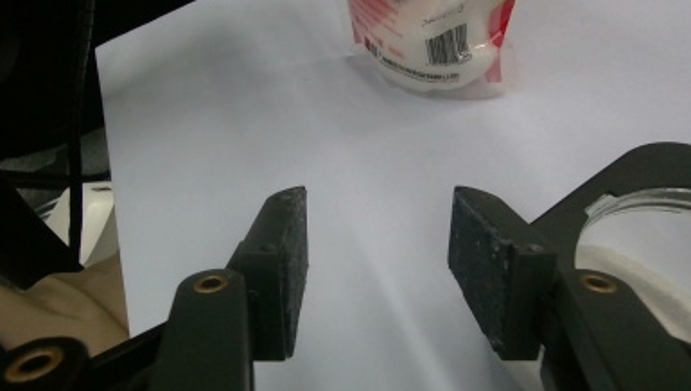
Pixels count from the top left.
Give me the depth of the jar at column 652, row 244. (Unit: centimetres)
=> 17.7
In terms of distance from the camera, does the surface at column 368, row 377 exceed the surface at column 557, row 79?
=> nope
Please estimate how far the surface at column 323, row 133 lies from the jar at column 652, row 244. (Unit: centimetres)
=> 18.9
Can you see whether the surface at column 311, row 182 or the surface at column 178, row 320 is farther from the camera?
=> surface at column 311, row 182
Given 11 cm, is the surface at column 323, row 133 nearer the camera than that?
=> nope
